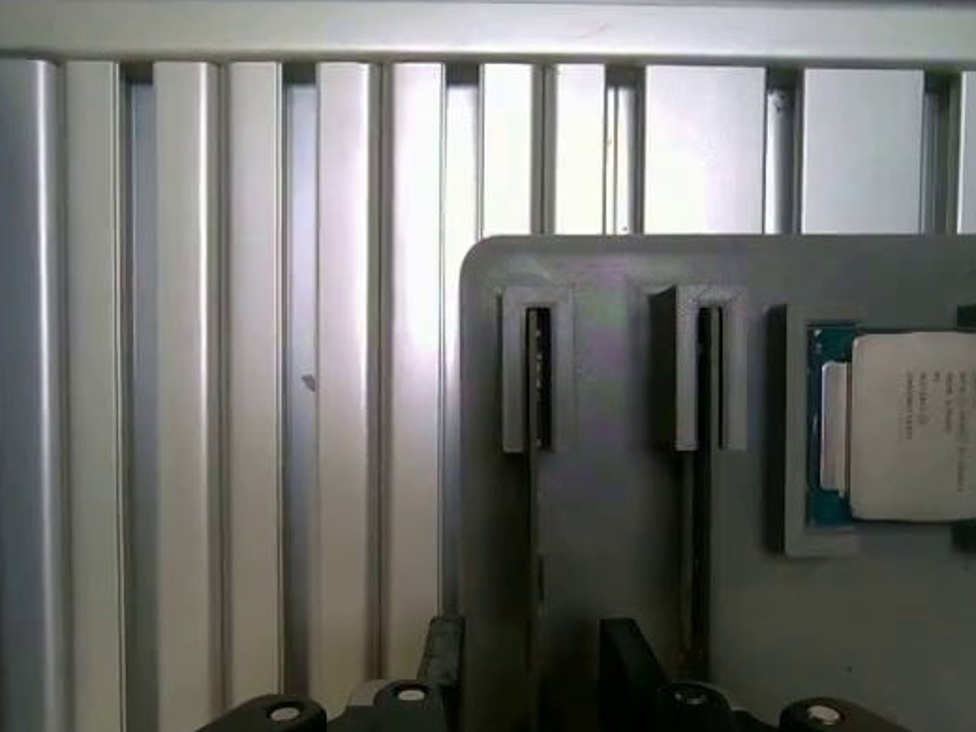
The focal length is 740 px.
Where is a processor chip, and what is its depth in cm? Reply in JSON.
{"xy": [933, 395], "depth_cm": 16.3}
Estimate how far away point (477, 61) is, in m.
0.182
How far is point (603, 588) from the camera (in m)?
0.178
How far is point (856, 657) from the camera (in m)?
0.178
